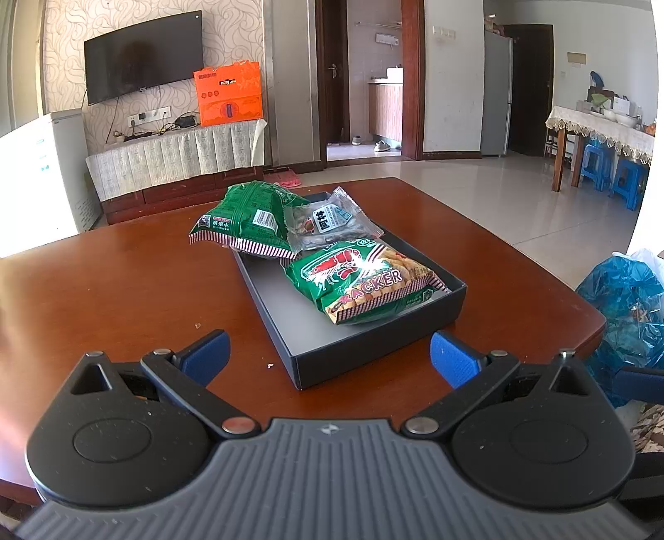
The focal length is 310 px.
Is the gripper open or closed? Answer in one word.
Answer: Open
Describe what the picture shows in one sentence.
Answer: A gripper with blue pads faces a shallow dark tray of snack packets on a reddish-brown table, with a wall-mounted TV and a doorway in the background.
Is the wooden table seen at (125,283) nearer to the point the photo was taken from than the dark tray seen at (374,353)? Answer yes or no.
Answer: no
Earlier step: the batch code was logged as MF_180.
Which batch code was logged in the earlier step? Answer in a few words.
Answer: MF_180
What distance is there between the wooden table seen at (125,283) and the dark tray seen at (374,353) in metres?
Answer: about 0.355 meters
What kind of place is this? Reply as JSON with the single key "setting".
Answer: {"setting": "home living area"}
